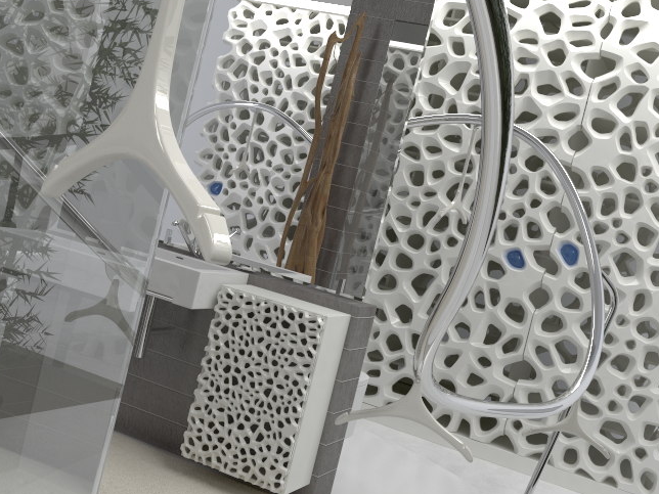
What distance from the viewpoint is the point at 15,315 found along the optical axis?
189cm

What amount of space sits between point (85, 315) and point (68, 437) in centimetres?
30

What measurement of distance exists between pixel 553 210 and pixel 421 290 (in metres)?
1.25

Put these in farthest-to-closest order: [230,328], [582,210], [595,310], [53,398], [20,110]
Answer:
[582,210]
[595,310]
[230,328]
[53,398]
[20,110]

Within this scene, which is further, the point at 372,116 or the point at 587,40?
the point at 587,40

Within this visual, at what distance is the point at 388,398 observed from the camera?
6.09 m

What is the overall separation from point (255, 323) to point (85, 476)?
53.7 inches

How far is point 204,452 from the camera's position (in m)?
3.62

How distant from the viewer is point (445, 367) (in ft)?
19.6

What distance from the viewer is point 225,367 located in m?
3.81

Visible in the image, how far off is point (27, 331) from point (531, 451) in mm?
4369

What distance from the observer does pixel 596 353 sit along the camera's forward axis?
13.3ft

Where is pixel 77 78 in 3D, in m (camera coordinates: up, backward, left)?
(0.35, -1.87, 0.52)

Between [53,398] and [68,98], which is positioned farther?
[53,398]

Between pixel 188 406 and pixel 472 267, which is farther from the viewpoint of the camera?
pixel 188 406

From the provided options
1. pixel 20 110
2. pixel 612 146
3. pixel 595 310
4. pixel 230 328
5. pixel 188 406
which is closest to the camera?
pixel 20 110

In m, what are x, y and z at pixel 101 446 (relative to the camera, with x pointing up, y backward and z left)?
(-0.50, -2.28, 0.57)

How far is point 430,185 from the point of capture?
19.8 ft

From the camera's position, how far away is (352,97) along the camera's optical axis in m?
3.86

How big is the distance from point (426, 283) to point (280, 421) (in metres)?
3.63

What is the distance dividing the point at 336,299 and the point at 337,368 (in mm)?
282

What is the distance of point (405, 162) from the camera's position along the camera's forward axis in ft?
20.1

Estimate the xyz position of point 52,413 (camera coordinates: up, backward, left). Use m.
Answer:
(-0.38, -2.07, 0.63)
